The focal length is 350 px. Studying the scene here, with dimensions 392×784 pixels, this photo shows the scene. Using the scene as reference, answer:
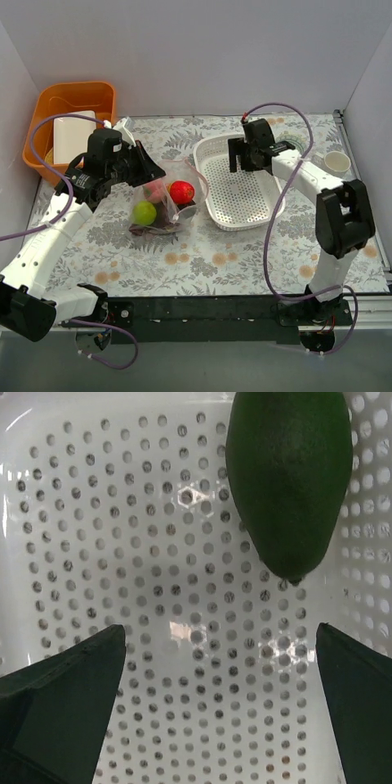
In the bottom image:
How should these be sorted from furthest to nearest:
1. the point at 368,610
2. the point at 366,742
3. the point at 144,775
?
the point at 144,775
the point at 368,610
the point at 366,742

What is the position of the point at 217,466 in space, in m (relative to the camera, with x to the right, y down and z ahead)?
(0.012, -0.068, 0.195)

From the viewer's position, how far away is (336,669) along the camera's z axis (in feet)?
0.391

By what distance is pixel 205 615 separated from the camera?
21.3 cm

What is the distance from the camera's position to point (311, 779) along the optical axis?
22.8 centimetres

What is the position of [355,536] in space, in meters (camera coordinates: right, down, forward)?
(0.082, -0.027, 0.173)

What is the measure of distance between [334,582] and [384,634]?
0.156 feet

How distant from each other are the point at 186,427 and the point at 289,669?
0.506ft

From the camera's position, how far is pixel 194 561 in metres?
0.210

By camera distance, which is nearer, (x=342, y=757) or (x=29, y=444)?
(x=342, y=757)

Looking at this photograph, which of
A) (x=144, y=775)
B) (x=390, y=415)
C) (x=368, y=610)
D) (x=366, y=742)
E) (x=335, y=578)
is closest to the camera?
(x=366, y=742)

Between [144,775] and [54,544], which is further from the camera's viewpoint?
[144,775]

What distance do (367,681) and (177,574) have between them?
135 millimetres

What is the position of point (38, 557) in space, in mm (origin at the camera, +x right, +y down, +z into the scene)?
(-93, -18, 216)

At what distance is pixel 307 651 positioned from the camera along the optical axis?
8.31 inches

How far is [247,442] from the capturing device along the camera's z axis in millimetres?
147

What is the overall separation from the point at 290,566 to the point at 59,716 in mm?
117

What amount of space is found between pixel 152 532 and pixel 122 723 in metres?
0.126

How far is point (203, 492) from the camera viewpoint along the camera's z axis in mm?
198

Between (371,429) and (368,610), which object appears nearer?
(371,429)

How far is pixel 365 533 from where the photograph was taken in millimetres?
164

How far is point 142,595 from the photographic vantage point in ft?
0.704

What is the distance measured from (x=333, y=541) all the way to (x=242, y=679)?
0.331 ft
